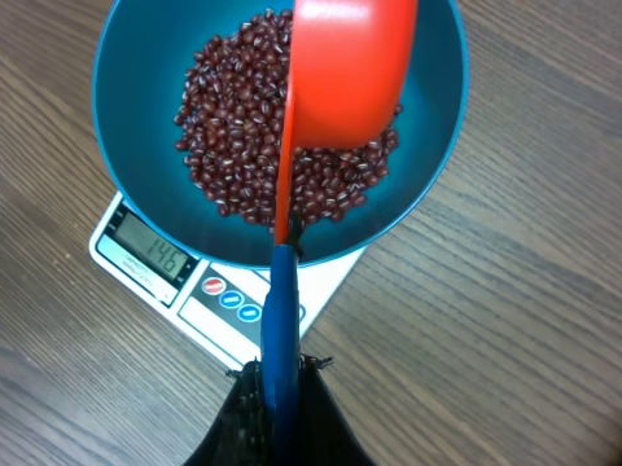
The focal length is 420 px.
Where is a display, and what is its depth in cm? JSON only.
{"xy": [167, 259], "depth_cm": 27.3}
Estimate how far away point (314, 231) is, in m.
0.230
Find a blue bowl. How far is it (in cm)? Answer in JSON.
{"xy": [156, 33], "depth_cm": 21.8}
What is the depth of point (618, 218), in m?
0.253
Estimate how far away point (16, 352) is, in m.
0.302
